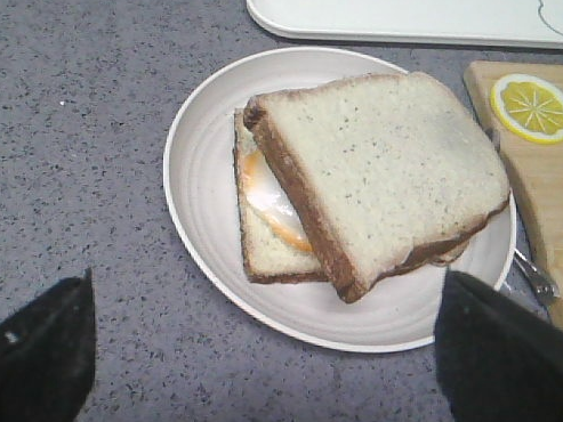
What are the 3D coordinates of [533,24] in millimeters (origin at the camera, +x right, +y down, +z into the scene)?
(209, -155, 466)

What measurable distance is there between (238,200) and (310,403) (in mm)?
109

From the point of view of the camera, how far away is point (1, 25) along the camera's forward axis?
35.8 cm

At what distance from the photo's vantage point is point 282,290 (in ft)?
0.964

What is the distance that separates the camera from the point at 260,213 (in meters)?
0.297

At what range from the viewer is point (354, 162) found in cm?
28.2

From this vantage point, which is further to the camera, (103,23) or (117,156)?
(103,23)

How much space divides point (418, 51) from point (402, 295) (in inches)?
7.98

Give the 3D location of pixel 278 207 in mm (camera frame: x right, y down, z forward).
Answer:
(-2, -2, 296)

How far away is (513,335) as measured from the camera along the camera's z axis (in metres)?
0.084

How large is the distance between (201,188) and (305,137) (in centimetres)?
7.3

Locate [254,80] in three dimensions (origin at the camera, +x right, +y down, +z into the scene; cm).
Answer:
(-1.8, -8.4, 35.4)

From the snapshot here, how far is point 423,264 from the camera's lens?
0.309 metres

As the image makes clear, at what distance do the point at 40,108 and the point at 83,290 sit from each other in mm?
267

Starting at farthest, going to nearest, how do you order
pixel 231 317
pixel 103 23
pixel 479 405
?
pixel 103 23 → pixel 231 317 → pixel 479 405

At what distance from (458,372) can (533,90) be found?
34.2cm

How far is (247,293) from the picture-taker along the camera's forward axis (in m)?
0.284

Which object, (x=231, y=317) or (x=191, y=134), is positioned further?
(x=191, y=134)

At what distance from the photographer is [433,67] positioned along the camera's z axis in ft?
1.353

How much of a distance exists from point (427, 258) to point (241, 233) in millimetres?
99

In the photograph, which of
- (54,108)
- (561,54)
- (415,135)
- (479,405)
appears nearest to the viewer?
(479,405)

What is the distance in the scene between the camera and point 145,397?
25.8 cm

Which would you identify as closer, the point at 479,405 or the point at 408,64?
the point at 479,405
